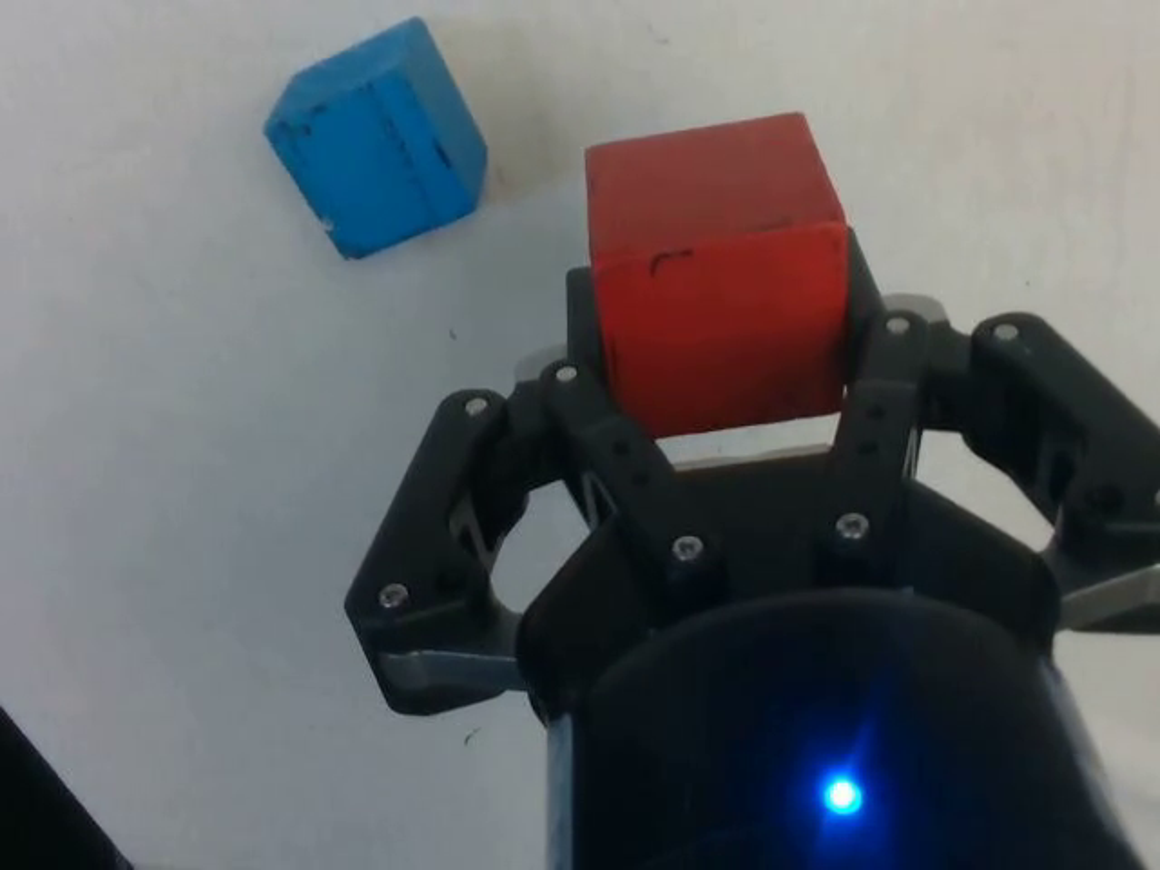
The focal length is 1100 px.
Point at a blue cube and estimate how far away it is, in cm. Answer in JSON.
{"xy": [377, 140], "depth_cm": 33.6}
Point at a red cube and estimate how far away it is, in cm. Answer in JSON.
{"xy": [718, 274], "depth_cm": 18.8}
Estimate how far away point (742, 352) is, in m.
0.199
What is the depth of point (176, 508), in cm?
48.9
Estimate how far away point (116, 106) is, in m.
0.379
